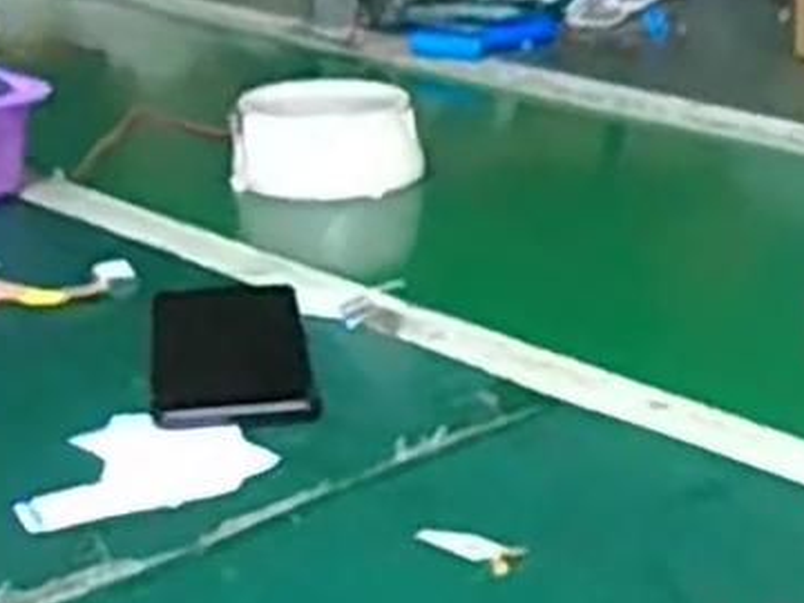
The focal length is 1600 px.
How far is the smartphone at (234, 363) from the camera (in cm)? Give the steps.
Edges: (149, 355), (309, 355)
Real size parallel to the image plane ≈ 7.7 cm
Size in the image = 309 − 149 = 160 px
Depth = focal length × real size ÷ size in the image = 1600 × 7.7 ÷ 160 = 77.0 cm
